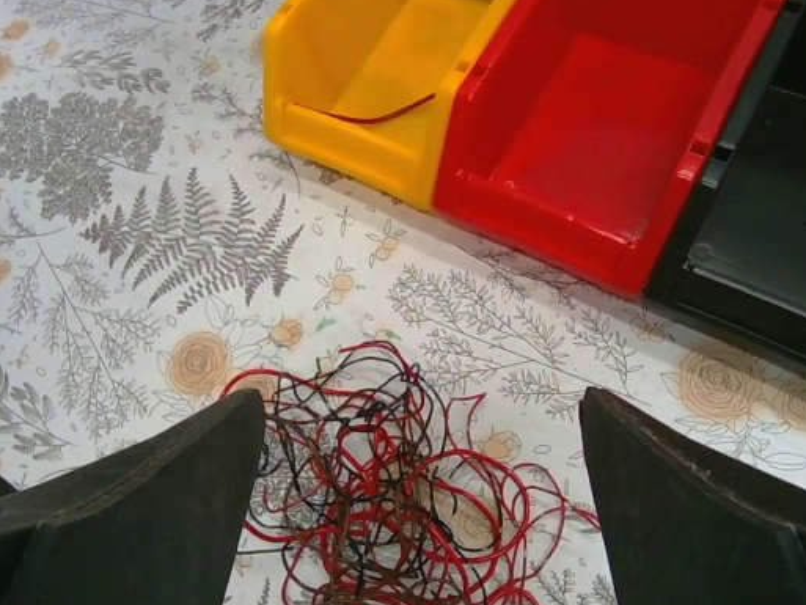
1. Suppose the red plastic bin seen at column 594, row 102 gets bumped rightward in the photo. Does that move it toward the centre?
no
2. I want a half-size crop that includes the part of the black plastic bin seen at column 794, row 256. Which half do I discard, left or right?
left
